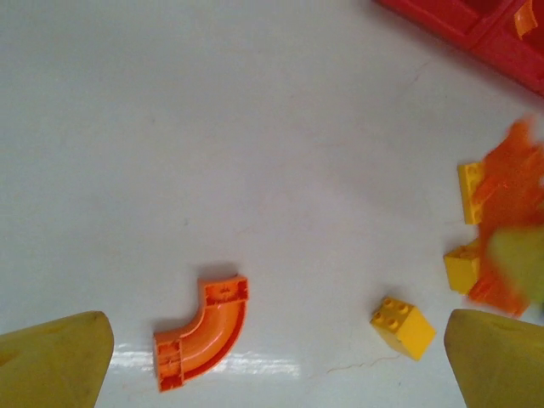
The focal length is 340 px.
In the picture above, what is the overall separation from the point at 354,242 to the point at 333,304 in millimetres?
56

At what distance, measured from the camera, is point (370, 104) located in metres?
0.301

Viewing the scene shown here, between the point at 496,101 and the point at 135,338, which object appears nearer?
the point at 135,338

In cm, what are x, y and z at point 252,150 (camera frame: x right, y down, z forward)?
(-1.5, -4.0, 25.3)

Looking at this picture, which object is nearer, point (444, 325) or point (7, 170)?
point (7, 170)

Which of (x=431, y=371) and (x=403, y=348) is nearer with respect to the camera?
(x=403, y=348)

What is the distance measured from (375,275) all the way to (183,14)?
26.1 centimetres

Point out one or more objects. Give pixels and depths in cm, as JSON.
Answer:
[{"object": "orange arch", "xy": [202, 332], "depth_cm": 22.4}]

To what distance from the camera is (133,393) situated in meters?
0.217

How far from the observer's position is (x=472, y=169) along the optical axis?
13.60 inches

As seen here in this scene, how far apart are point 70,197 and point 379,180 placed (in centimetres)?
24.5

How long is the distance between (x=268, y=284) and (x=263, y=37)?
0.626 ft

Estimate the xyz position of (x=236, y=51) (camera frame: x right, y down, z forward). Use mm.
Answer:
(-27, -113, 248)

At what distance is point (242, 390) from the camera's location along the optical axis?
249 millimetres

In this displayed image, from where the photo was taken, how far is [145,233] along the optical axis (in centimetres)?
22.1

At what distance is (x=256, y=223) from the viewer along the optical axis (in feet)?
0.833

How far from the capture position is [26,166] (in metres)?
0.194

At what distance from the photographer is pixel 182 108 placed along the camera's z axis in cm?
23.1
